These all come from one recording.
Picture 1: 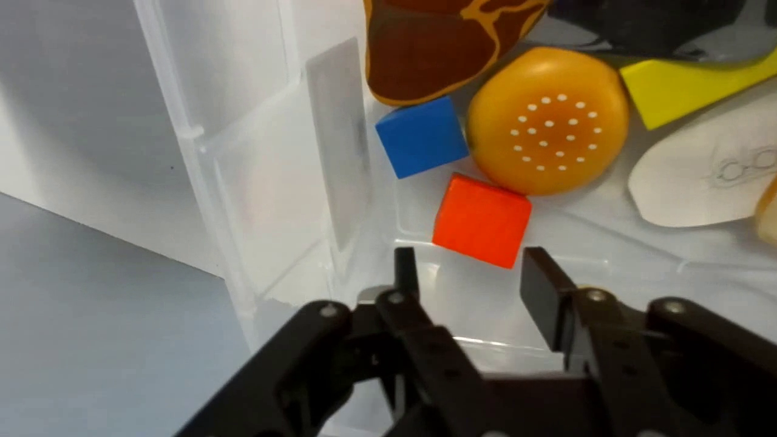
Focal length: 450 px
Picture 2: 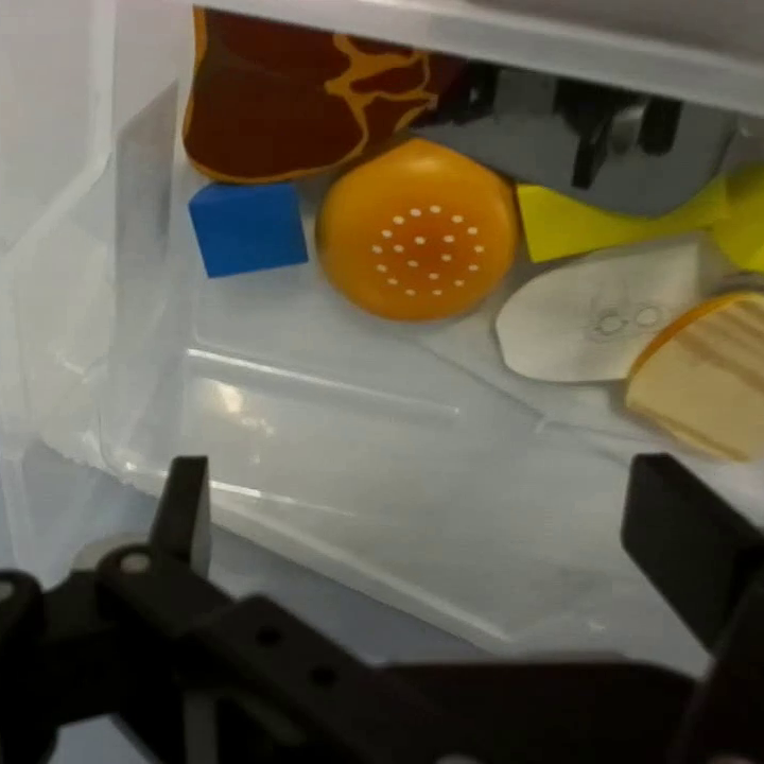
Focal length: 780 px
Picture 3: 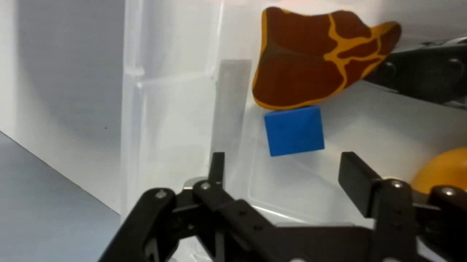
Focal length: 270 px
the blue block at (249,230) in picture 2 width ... 4 centimeters
